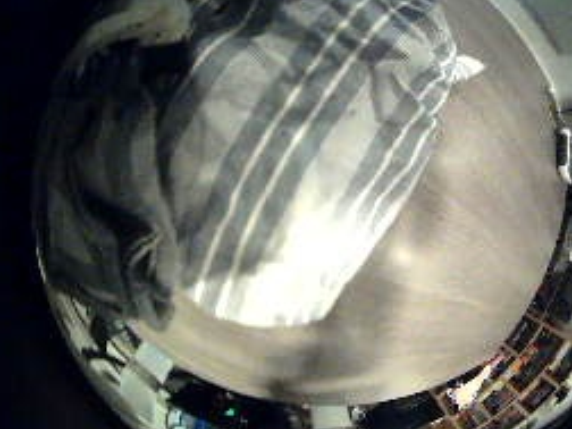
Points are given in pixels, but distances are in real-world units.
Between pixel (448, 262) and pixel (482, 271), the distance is 9.5 cm.
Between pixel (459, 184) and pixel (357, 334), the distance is 21.5 cm.
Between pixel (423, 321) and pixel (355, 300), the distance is 11.9 cm.
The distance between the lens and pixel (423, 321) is 15.8 cm.
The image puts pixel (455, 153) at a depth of 11.4 cm.
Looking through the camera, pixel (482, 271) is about 13.4 cm away.
